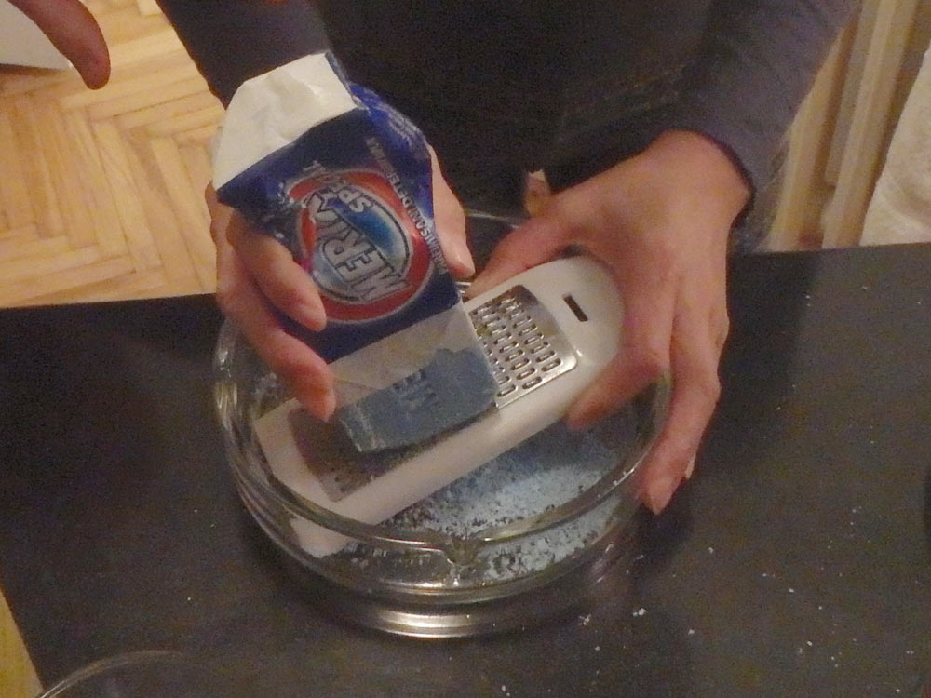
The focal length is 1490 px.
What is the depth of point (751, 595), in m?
0.669
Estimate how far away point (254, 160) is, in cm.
55.1
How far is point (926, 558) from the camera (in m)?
0.680
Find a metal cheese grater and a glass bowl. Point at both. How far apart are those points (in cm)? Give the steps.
Metal cheese grater: pixel (521, 364), depth ≈ 68.4 cm
Glass bowl: pixel (452, 523), depth ≈ 67.2 cm
Difference in the image plane ≈ 7.8 cm
Depth difference = 68.4 - 67.2 = 1.2 cm
Distance = √(difference in the image plane² + depth difference²) = √(7.8² + 1.2²) = 7.9 cm
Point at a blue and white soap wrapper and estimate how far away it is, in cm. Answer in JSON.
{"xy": [358, 246], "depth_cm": 58.7}
